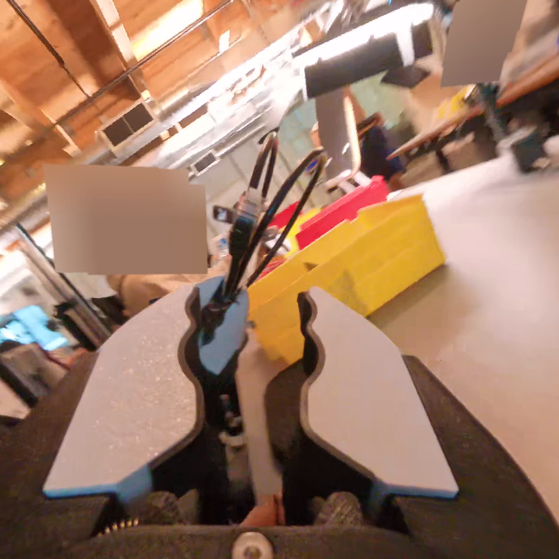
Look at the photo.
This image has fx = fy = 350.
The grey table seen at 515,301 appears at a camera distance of 35.3 centimetres.
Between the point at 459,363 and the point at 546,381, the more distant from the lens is the point at 459,363.
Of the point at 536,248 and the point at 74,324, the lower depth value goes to the point at 536,248.
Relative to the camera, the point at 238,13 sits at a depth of 502.8 centimetres.
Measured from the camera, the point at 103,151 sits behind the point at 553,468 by 419.4 centimetres.
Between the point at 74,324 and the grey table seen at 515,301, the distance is 77.9 centimetres.
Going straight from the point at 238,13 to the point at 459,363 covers 593.8 centimetres.
